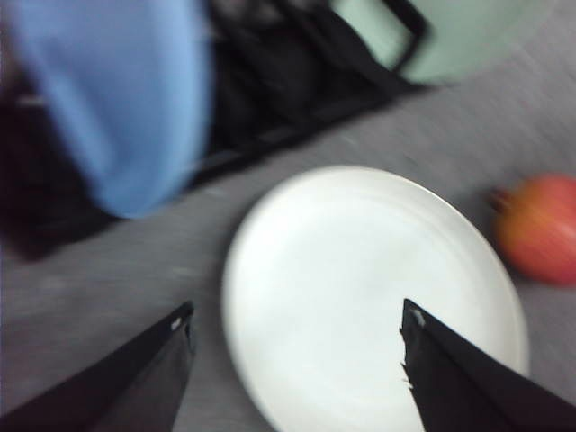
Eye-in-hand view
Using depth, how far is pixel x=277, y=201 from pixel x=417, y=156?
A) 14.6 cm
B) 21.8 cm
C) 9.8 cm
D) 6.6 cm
A
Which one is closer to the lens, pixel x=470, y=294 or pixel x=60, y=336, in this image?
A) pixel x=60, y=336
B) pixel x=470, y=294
A
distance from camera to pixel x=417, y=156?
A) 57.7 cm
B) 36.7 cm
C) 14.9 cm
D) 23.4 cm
B
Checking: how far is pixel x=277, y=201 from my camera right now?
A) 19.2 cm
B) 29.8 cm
B
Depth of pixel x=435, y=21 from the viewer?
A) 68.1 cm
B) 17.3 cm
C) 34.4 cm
C
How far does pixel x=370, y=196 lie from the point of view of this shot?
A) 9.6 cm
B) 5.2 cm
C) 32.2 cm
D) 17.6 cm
C
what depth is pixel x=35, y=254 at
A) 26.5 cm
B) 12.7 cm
A
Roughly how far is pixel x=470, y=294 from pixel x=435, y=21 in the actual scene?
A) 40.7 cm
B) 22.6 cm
B
